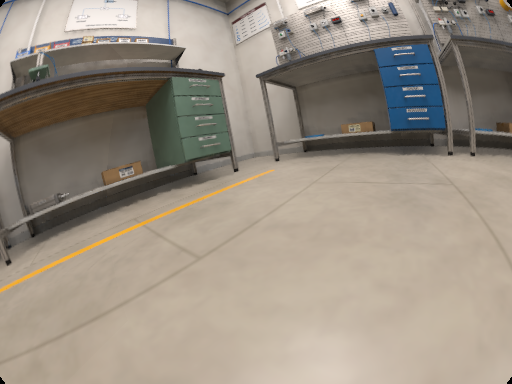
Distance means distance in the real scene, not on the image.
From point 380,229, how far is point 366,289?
180mm

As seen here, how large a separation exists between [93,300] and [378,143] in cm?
235.8

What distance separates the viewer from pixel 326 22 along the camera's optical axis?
1.258m

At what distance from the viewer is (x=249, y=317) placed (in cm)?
21.1

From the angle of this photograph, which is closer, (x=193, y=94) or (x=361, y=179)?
(x=361, y=179)

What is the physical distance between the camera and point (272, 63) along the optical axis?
2188 mm

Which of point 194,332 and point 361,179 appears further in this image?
point 361,179

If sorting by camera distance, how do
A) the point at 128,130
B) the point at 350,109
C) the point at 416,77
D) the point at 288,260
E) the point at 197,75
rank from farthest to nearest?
the point at 350,109
the point at 128,130
the point at 197,75
the point at 416,77
the point at 288,260

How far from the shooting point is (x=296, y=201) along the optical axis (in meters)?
0.616

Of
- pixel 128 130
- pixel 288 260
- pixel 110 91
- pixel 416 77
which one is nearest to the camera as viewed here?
pixel 288 260

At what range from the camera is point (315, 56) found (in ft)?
3.914

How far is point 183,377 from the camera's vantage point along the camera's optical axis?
124 mm

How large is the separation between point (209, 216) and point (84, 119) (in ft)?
5.364

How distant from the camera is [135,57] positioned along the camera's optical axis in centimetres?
133.3

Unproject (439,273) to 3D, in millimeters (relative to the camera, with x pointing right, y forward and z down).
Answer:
(273, 169, 121)

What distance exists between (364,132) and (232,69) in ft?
7.089

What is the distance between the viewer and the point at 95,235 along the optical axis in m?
0.612

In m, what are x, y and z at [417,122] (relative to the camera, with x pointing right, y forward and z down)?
(1.110, 0.912, -0.478)

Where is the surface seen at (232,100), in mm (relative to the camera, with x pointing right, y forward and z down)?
(-337, 2502, -1313)

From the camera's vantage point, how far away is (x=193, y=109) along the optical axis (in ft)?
4.022

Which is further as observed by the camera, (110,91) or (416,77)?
(110,91)

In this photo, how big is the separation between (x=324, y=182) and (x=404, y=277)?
23.88 inches

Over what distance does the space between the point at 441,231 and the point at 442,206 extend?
0.476 ft
